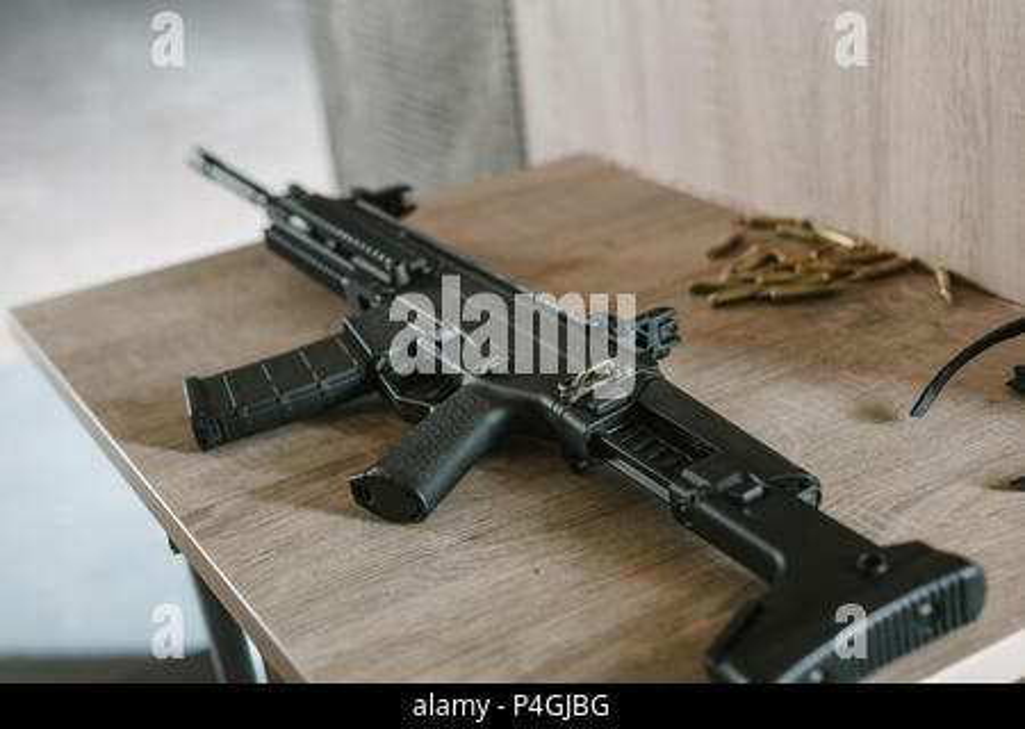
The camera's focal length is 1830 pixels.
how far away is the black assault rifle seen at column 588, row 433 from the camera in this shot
1368 millimetres
